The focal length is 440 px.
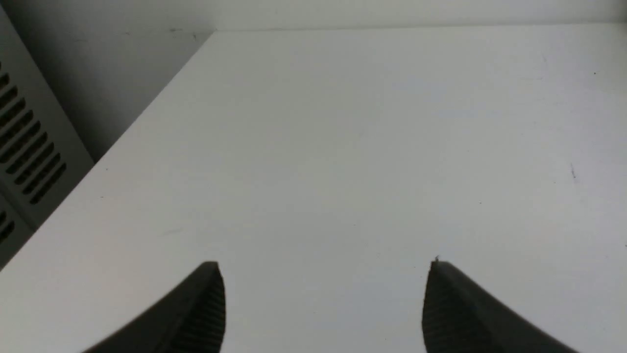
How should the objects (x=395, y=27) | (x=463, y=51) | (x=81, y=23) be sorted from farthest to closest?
(x=81, y=23), (x=395, y=27), (x=463, y=51)

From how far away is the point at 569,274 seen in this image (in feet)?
0.90

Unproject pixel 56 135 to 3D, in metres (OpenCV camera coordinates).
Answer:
(-0.388, -0.070, 0.667)

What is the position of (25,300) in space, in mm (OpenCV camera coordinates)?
(-194, 80, 297)

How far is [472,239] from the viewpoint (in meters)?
0.30

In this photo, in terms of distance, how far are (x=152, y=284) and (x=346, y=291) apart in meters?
0.13

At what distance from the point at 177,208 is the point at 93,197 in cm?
7.7

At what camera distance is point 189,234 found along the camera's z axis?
0.33m

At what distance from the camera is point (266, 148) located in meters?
0.40

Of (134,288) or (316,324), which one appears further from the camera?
(134,288)

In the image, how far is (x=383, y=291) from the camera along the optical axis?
277mm

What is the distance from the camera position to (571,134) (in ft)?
1.21

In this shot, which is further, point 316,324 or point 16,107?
point 16,107

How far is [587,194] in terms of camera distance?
31.9cm

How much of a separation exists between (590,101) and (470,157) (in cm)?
13.5

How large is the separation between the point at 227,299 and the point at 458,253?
0.15 m

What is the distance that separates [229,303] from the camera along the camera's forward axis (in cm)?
28.2

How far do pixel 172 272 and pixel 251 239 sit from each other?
0.189ft

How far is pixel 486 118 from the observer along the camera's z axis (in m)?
0.40

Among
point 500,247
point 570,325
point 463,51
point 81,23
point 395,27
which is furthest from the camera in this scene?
point 81,23

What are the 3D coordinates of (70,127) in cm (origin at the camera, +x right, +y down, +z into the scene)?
(-38.1, -8.5, 69.3)

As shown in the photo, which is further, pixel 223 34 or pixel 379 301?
pixel 223 34

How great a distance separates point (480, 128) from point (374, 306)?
7.90 inches
